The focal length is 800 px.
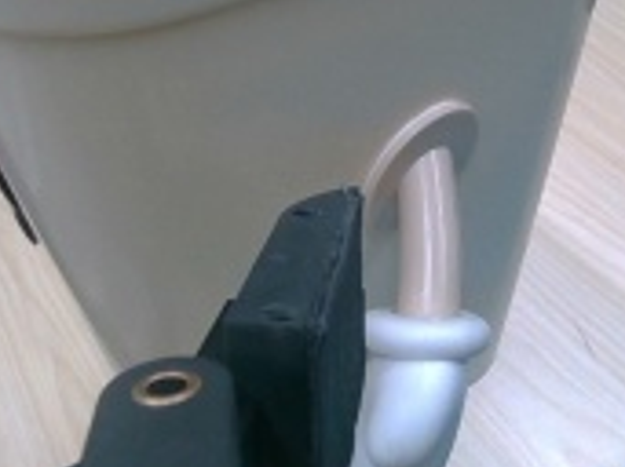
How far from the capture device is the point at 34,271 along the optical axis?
469 mm

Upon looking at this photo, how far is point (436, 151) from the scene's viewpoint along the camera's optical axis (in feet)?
0.599

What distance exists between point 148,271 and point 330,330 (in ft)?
0.318

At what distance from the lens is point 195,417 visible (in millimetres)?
68

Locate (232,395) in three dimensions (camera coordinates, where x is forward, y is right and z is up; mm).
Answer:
(71, -7, -14)

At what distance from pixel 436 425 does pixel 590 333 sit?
0.281 m

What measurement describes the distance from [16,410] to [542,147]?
296mm

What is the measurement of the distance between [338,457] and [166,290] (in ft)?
0.313

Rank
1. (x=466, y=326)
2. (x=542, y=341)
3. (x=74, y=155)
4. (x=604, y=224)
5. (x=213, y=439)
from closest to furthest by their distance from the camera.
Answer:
1. (x=213, y=439)
2. (x=74, y=155)
3. (x=466, y=326)
4. (x=542, y=341)
5. (x=604, y=224)

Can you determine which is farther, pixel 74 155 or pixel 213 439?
pixel 74 155

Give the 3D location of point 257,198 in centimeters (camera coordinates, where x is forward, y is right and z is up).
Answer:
(16.6, -1.0, 0.7)

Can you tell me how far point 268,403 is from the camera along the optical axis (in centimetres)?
7.6

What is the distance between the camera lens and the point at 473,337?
168mm

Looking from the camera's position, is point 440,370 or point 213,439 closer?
point 213,439

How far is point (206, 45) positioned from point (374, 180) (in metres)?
0.059

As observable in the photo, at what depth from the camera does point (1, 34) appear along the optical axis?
125 millimetres

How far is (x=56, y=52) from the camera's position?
0.417 ft

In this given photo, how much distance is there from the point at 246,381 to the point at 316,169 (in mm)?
98

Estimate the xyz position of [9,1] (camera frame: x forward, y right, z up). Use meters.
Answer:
(0.119, -0.042, 0.033)

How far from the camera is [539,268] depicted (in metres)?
0.445

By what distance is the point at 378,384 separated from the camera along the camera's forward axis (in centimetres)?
16.6

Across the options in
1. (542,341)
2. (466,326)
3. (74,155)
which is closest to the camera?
(74,155)

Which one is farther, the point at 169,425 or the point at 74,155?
the point at 74,155
